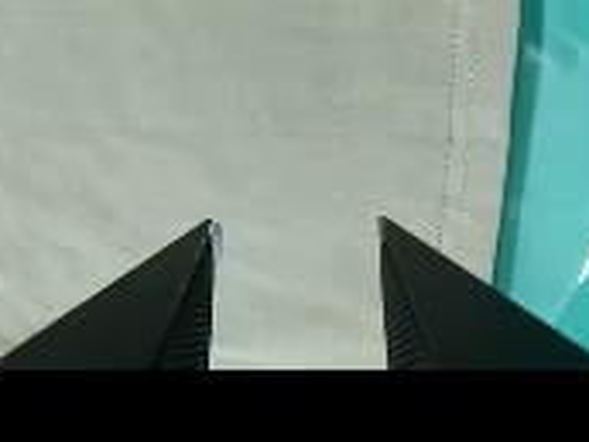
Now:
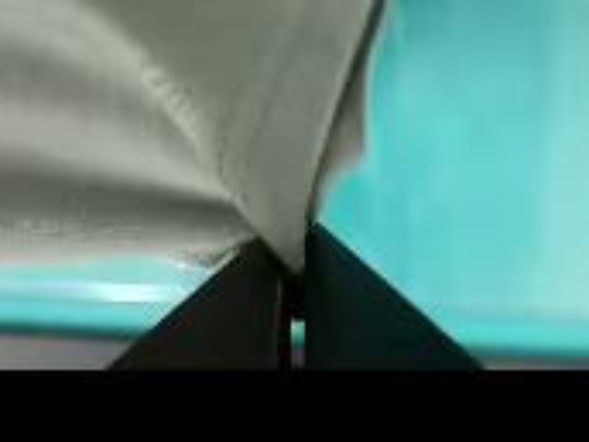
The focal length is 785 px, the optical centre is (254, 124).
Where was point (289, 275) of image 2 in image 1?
on the gripper
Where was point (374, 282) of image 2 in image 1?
on the gripper
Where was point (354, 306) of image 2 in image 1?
on the gripper
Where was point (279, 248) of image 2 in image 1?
on the gripper
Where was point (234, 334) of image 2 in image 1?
on the gripper
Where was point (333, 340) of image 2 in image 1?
on the gripper
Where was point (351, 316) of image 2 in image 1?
on the gripper
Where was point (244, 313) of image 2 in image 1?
on the gripper
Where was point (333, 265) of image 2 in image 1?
on the gripper
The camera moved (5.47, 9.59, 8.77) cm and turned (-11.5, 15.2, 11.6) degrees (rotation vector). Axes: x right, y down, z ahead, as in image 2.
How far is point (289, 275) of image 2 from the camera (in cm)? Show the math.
In image 1: it moves with the camera, so can't triangulate
Estimated depth ≈ 14.4 cm
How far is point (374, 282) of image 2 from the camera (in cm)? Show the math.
In image 1: it moves with the camera, so can't triangulate
Estimated depth ≈ 13.1 cm
